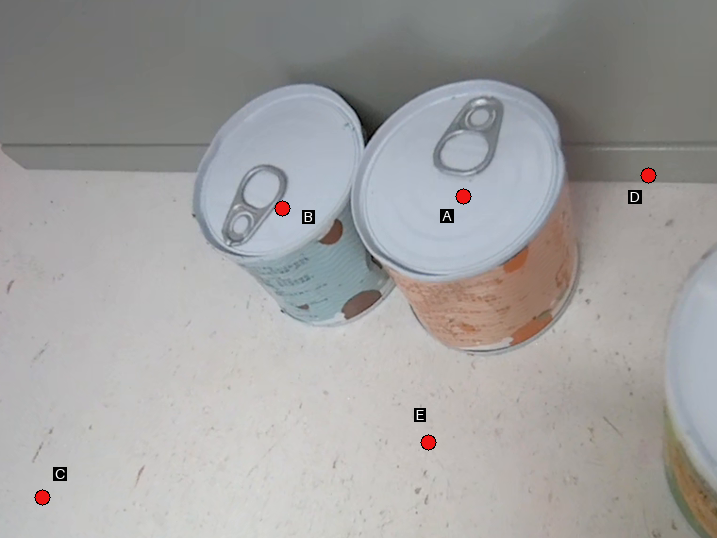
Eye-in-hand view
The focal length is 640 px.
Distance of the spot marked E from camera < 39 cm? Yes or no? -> yes
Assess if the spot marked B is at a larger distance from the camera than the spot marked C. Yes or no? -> no
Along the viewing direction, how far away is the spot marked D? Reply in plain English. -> About 25.3 cm from the camera.
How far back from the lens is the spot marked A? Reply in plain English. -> Close to 21.6 cm.
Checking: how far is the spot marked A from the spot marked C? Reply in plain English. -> roughly 24.6 cm
